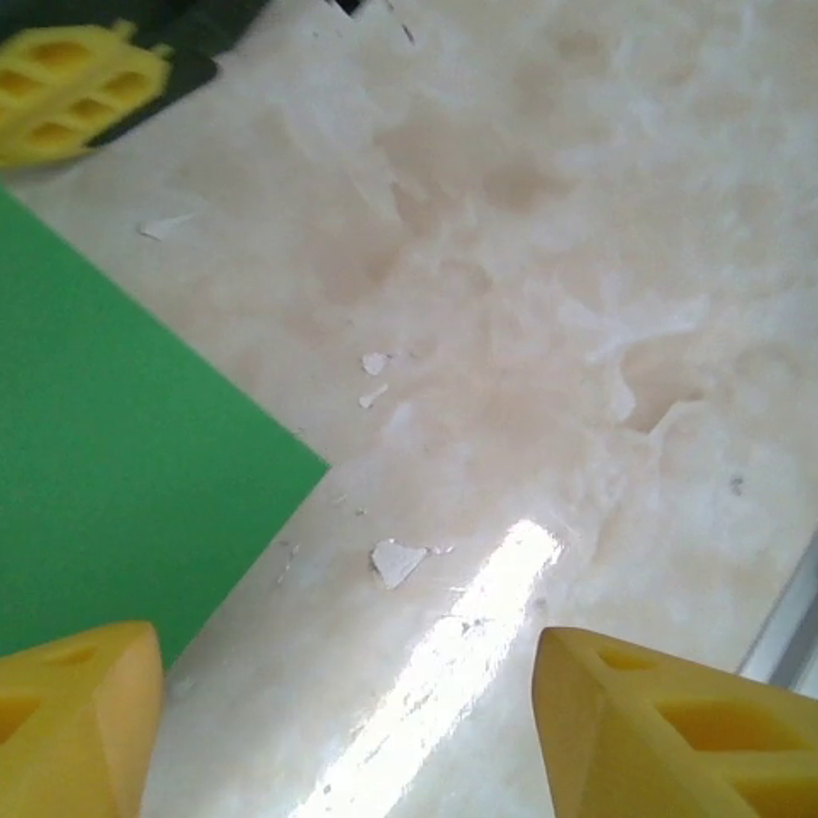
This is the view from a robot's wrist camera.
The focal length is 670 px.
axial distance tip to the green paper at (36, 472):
7.5cm
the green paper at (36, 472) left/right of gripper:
left
